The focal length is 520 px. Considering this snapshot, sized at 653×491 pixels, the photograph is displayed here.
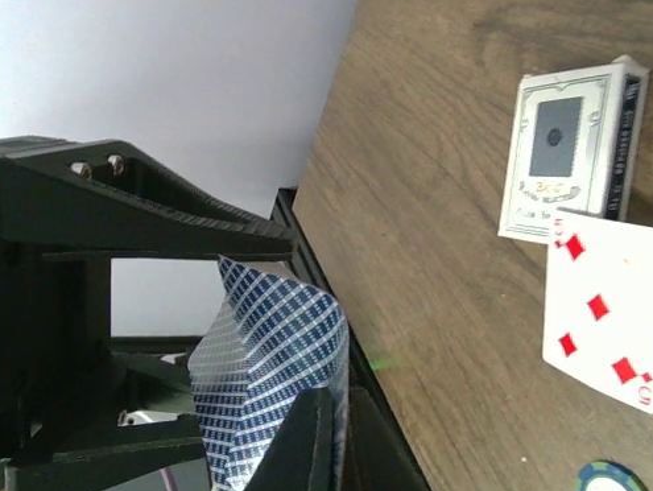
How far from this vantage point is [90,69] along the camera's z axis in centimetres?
54.2

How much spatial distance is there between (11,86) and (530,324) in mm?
546

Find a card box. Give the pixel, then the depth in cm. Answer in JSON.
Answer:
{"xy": [571, 152], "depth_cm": 25.4}

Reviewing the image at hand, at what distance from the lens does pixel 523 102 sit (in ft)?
0.937

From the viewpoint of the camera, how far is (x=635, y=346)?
233 mm

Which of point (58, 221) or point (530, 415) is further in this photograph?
point (530, 415)

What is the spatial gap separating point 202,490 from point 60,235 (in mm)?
538

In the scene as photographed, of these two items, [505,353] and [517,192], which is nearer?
[517,192]

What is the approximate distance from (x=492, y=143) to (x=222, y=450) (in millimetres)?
267

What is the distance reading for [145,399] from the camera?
192mm

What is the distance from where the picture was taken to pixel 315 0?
572mm

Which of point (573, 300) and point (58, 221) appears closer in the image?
point (58, 221)

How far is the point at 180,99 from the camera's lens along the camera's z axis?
593mm

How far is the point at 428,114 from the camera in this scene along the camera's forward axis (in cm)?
40.0

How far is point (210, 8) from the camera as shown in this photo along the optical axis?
1.782 feet

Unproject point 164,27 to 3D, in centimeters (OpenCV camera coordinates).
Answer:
(-17.3, -23.3, 54.0)

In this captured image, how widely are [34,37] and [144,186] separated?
0.452 metres

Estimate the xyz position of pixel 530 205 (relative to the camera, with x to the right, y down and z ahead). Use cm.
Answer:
(11.0, -2.2, 27.7)
